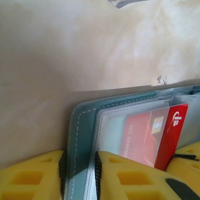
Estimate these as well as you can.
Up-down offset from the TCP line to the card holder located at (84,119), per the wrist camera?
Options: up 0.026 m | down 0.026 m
up 0.026 m
